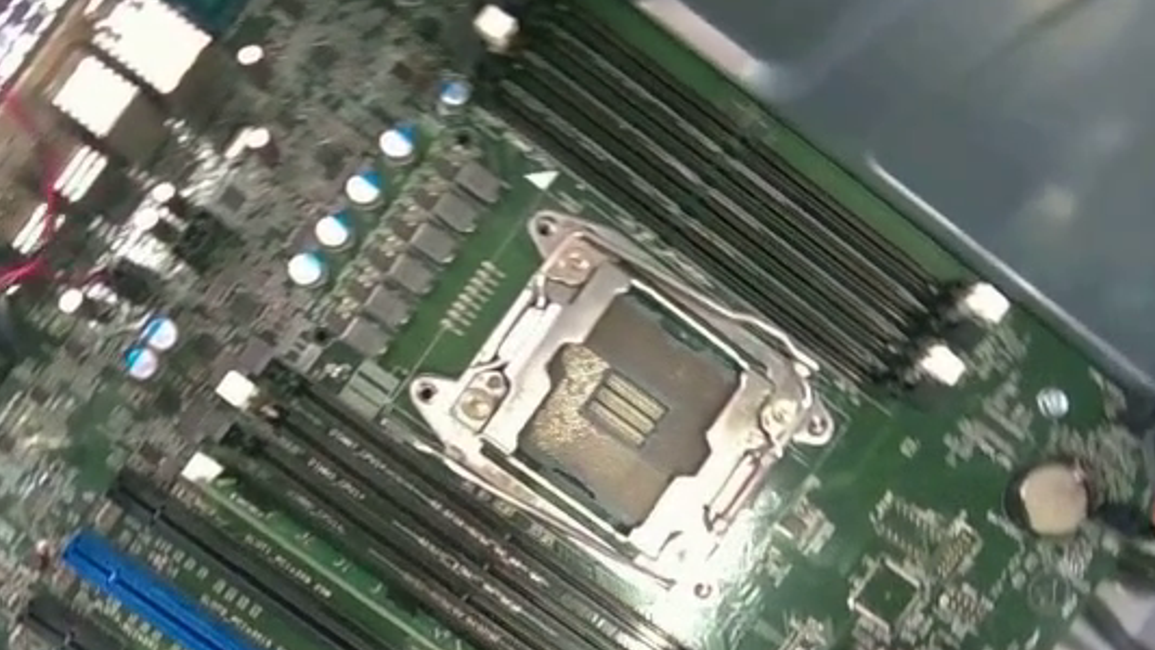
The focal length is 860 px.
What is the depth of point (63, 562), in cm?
22.7
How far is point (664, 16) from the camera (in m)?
0.23
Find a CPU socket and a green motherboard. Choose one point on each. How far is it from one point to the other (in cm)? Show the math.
CPU socket: at (627, 408), depth ≈ 23.5 cm
Green motherboard: at (261, 466), depth ≈ 23.0 cm
Gap in the image plane ≈ 10.1 cm
Depth gap = 23.5 − 23.0 = 0.5 cm
Straight-line distance = √(gap in the image plane² + depth gap²) = √(10.1² + 0.5²) = 10.1 cm
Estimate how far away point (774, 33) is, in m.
0.21
